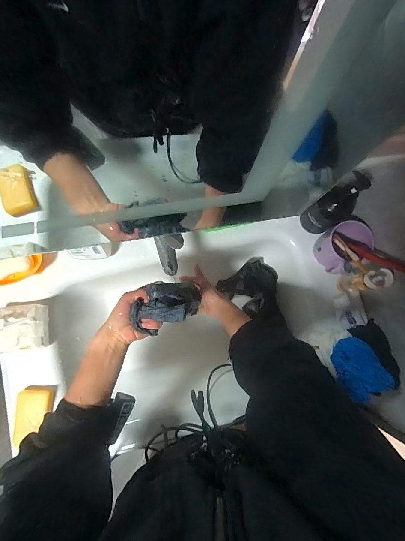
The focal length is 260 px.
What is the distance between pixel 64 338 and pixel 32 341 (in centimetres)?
7.7

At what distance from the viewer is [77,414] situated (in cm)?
35.8

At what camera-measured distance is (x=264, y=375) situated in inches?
16.36

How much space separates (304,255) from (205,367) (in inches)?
14.32

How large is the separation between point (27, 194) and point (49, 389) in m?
0.431

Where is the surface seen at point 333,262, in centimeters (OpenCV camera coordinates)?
(28.8, -1.6, 57.6)

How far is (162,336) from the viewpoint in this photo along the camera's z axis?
2.223 ft

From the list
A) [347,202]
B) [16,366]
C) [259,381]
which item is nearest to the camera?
[259,381]

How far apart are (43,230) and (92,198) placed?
0.825ft

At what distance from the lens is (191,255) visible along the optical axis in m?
0.628

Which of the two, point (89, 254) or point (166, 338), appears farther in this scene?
point (166, 338)

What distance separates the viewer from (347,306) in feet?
1.910

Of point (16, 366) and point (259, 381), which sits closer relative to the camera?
point (259, 381)

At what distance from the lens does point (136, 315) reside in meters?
0.412

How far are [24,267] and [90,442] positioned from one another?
0.384 meters

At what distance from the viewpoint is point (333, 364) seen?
0.535 meters

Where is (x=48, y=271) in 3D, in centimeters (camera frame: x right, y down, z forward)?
(-34.4, 0.1, 58.4)

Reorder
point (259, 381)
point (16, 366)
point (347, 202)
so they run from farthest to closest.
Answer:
point (16, 366) > point (347, 202) > point (259, 381)

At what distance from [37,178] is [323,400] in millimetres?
731

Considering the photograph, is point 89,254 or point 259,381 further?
point 89,254

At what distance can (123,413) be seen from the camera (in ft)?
1.356

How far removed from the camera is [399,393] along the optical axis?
0.549m

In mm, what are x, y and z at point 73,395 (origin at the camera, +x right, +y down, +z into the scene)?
(-186, 180, 378)
